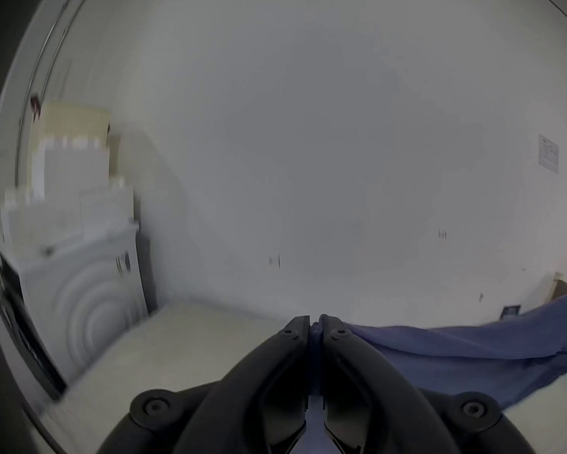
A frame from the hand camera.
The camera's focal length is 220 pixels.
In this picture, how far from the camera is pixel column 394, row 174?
71 centimetres, roughly.
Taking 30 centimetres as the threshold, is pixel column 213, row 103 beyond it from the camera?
yes
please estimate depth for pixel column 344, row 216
It's about 77 centimetres away.
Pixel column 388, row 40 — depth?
Approximately 58 centimetres.
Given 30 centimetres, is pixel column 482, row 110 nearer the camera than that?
no
